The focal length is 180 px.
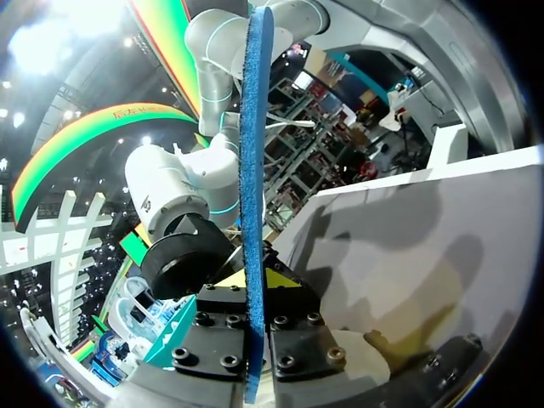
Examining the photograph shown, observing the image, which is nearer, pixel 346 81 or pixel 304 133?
pixel 304 133

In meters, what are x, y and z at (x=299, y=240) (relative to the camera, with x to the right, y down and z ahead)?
(0.115, 0.129, 0.601)

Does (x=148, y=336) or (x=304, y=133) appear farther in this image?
(x=148, y=336)

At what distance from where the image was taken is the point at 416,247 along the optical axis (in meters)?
0.172

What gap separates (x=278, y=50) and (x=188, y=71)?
4812 mm

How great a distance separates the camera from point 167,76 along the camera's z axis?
11.292 feet

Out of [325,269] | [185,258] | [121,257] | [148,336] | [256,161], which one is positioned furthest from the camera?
[121,257]

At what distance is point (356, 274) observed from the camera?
249 millimetres

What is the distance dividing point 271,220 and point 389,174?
161.8 centimetres

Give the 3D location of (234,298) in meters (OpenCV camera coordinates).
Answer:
(-0.015, 0.044, 0.075)

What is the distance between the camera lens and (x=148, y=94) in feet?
11.264

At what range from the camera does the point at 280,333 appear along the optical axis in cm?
5.9

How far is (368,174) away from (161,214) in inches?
93.78

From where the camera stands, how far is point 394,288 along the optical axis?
161 mm

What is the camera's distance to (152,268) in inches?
4.70

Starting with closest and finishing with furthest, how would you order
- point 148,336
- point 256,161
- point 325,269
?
point 256,161 → point 325,269 → point 148,336

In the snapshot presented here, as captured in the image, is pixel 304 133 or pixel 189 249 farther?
pixel 304 133

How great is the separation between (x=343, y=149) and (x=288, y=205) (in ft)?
3.718

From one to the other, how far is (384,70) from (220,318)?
122.5cm

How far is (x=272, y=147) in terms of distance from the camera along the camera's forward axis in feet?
7.525

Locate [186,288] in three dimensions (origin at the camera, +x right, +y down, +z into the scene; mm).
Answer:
(-73, 79, 141)

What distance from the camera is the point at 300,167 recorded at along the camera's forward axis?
2368mm

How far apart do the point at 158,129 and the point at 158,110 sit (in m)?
0.816
